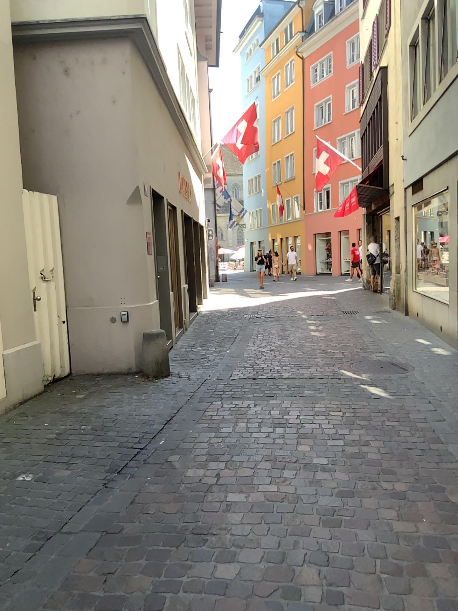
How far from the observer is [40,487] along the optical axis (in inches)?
124

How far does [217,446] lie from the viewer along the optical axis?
3707 millimetres

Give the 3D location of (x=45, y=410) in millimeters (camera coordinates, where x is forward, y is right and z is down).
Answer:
(4703, -1704, 985)

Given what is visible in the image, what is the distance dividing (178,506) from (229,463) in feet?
2.05

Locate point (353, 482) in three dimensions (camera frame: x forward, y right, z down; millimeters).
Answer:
(3053, 737, 1068)

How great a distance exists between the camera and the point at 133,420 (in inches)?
173

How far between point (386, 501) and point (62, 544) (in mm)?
1720

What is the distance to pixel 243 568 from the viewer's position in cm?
223

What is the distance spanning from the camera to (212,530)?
2.57 metres

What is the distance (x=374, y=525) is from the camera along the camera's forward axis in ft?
8.40

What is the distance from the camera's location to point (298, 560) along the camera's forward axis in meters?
2.27

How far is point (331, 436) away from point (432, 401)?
134 centimetres

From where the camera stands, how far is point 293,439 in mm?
3787

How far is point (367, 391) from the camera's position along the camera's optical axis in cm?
495

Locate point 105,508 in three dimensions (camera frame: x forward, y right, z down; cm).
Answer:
(287, -70, 115)
